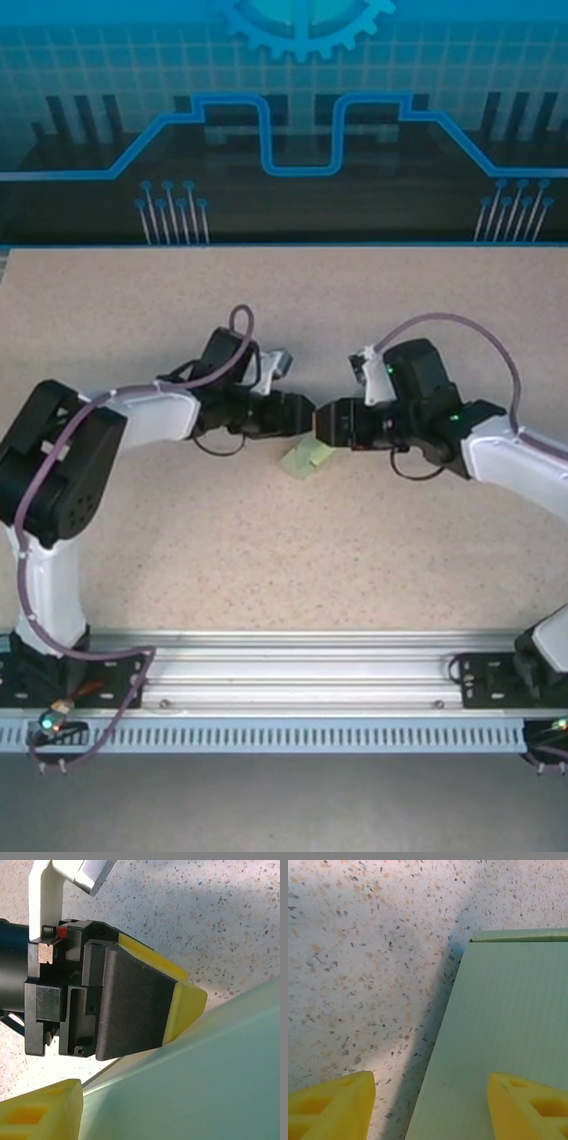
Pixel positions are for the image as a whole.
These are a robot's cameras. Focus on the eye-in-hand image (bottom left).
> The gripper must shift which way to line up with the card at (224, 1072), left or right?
right
